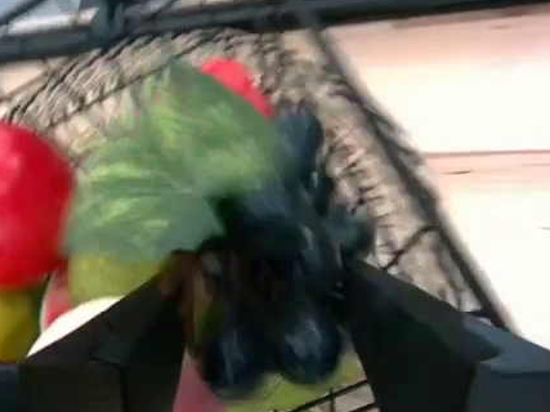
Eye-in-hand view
Looking at this photo, what's the depth of the spot at pixel (57, 121)? Answer: Somewhere near 31.5 centimetres.
I'm checking: the spot at pixel (135, 386) further than 13 centimetres from the camera? Write 1 for yes and 0 for no. Answer: 0
Does the spot at pixel (49, 106) or the spot at pixel (410, 121) sit farther from the camera? Answer: The spot at pixel (49, 106) is the farther one.
Is the spot at pixel (380, 193) or the spot at pixel (178, 3) the nearer one? Answer: It looks like the spot at pixel (380, 193) is nearer.
Is the spot at pixel (381, 227) less than 10 centimetres out from the lens? Write 1 for yes and 0 for no. Answer: 0
Find the real distance, not the image one, between the spot at pixel (380, 193) and the spot at pixel (410, 121). Answer: Just about 5.2 centimetres.
Judging from the image, how far is the spot at pixel (49, 106) from the spot at pixel (135, 386)? Answer: 32.5 centimetres
